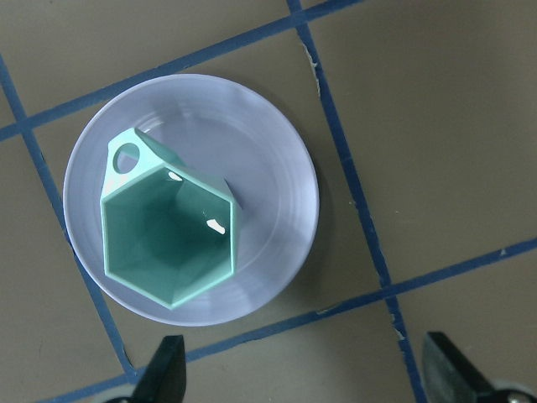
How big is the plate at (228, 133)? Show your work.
Physical size ≈ 19.7 cm
Edge pixels: (134, 86), (247, 313)
Size in the image = √((247 - 134)² + (313 - 86)²) = 254 px
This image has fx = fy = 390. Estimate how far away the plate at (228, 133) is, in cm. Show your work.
Depth = focal length · physical size / size in the image = 390 · 19.7 / 254 = 30.2 cm
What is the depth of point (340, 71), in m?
0.313
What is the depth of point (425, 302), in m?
0.338
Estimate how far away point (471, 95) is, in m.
0.313
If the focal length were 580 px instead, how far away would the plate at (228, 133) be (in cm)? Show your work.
Depth = focal length · physical size / size in the image = 580 · 19.7 / 254 = 45.0 cm
